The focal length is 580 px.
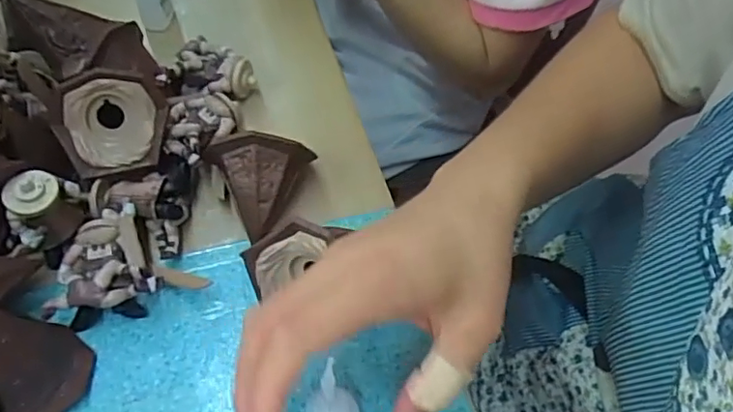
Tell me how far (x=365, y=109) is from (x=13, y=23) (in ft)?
1.119

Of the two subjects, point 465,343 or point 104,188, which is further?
point 104,188

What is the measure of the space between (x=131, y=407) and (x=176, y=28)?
30.9cm

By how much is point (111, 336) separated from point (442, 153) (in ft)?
1.564

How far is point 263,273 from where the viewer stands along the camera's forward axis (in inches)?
12.35

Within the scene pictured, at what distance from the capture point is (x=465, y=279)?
23.4cm

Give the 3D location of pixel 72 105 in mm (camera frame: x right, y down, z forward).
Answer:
(-173, -59, 340)

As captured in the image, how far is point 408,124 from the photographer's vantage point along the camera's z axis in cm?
66.5

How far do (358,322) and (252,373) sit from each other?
4.4 cm

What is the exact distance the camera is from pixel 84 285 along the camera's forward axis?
30.4 centimetres

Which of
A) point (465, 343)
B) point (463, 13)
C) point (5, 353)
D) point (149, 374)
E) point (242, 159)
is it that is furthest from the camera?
point (463, 13)

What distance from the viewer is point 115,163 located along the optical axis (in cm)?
34.8

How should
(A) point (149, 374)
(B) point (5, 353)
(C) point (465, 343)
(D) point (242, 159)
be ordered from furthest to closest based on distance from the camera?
(D) point (242, 159)
(A) point (149, 374)
(B) point (5, 353)
(C) point (465, 343)

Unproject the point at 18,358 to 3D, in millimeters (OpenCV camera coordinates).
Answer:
(-163, 71, 270)

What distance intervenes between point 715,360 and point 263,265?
21.0 cm

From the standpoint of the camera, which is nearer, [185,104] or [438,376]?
[438,376]

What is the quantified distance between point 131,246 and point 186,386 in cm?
8.5

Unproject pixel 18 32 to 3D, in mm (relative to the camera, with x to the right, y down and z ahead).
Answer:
(-243, -121, 403)

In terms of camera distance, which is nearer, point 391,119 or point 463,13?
point 463,13

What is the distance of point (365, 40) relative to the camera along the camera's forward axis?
0.673 meters

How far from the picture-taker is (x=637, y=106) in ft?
1.130

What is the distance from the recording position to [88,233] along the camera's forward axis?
1.072ft

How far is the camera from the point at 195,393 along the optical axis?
30.2 centimetres
